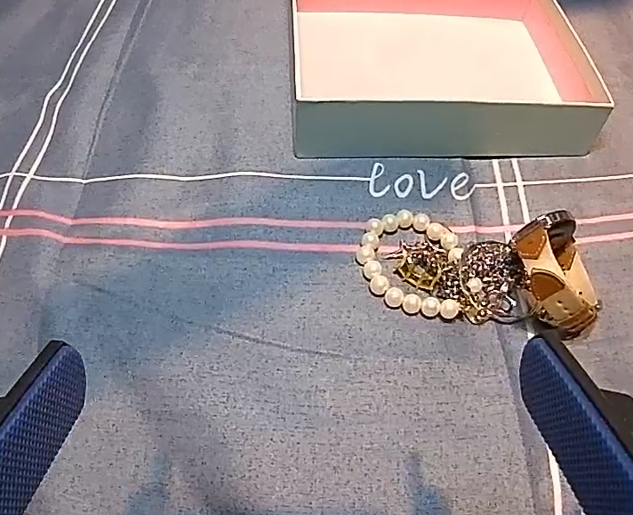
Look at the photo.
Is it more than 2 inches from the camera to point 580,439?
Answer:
Yes.
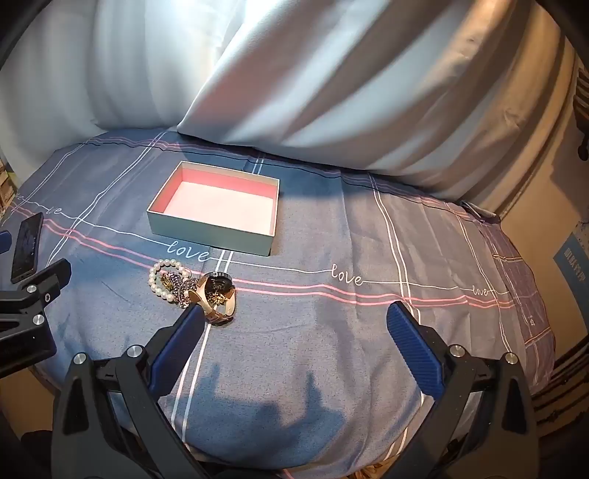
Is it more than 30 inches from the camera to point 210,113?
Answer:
No.
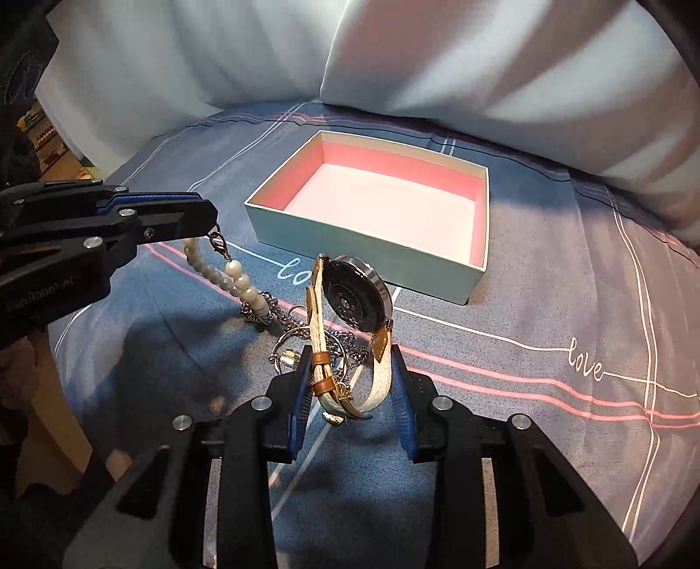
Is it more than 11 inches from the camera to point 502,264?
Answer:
No.
